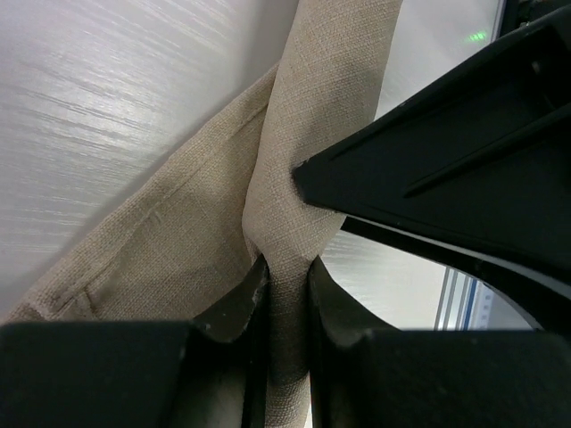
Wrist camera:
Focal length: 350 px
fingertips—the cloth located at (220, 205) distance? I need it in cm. 3.7 cm, roughly.
